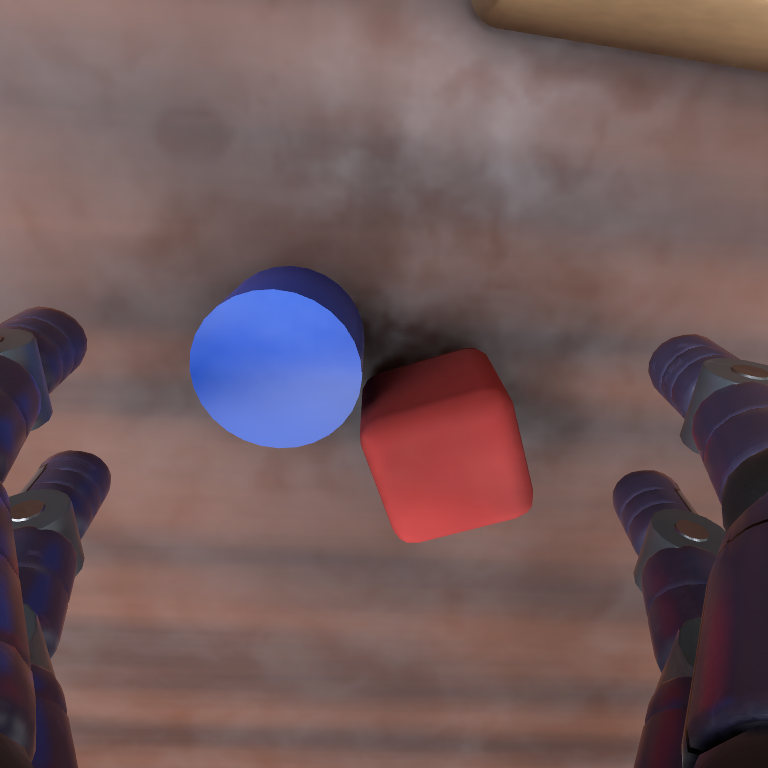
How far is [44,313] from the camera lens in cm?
13.3

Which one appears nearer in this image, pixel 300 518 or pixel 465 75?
pixel 465 75

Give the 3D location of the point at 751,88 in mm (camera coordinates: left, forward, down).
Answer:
(-117, 165, -94)

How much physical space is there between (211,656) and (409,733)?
121mm

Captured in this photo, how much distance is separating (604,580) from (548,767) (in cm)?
14.5

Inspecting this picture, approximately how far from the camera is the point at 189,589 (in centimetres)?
24.6

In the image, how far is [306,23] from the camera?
0.514 ft

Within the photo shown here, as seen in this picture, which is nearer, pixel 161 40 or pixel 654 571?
pixel 654 571

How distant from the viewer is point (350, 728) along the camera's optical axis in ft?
0.948

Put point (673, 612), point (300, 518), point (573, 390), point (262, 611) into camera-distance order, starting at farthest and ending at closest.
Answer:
1. point (262, 611)
2. point (300, 518)
3. point (573, 390)
4. point (673, 612)

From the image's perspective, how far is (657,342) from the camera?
19.9 cm

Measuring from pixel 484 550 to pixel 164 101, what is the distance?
0.216m

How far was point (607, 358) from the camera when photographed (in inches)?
7.93

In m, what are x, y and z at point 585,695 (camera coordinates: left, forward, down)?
(-0.109, 0.281, 0.169)

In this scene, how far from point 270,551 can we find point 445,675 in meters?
0.119

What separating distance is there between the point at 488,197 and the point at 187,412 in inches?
5.54

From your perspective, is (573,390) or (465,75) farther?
(573,390)

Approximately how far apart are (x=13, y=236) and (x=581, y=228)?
0.198 metres

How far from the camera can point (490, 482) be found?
16.4 centimetres

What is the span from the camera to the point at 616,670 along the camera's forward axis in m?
0.273

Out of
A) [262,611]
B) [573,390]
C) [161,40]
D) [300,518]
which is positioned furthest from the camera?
[262,611]

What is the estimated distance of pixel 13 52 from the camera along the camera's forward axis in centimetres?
15.9

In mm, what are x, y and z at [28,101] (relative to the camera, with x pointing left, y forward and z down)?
(113, 164, -89)
